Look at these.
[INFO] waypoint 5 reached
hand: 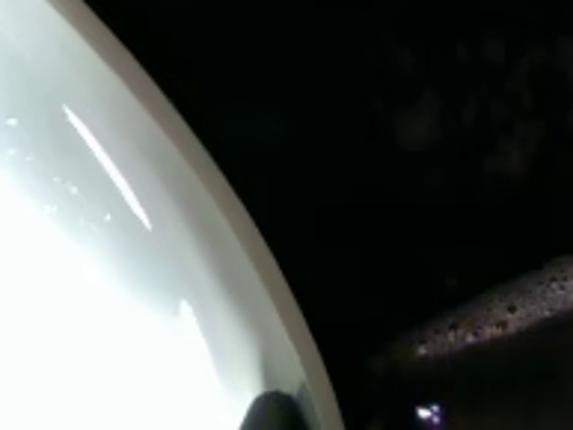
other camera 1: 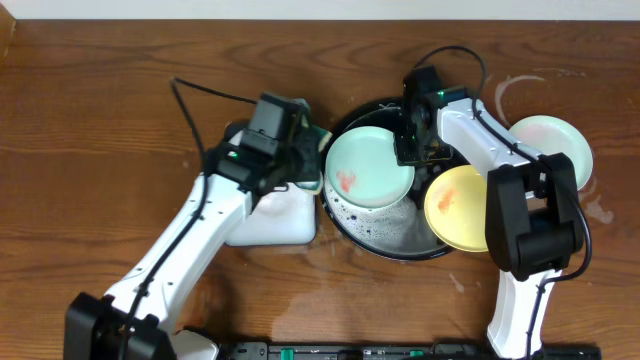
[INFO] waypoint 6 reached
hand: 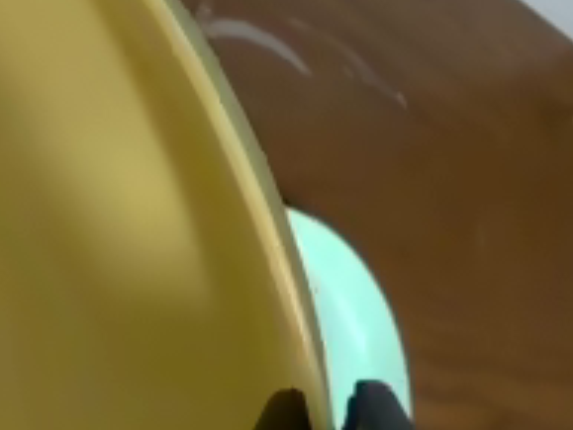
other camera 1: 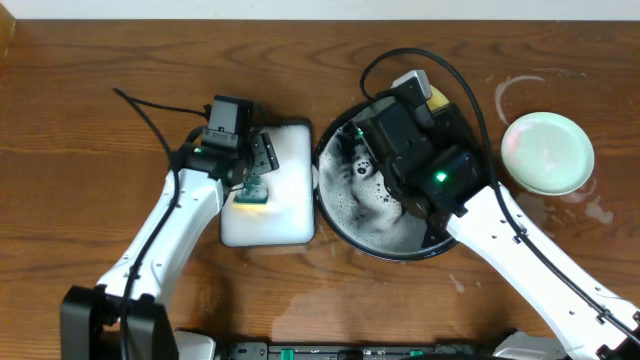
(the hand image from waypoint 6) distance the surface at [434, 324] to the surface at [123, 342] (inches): 20
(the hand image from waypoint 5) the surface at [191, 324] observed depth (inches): 4
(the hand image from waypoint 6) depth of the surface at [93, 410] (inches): 5
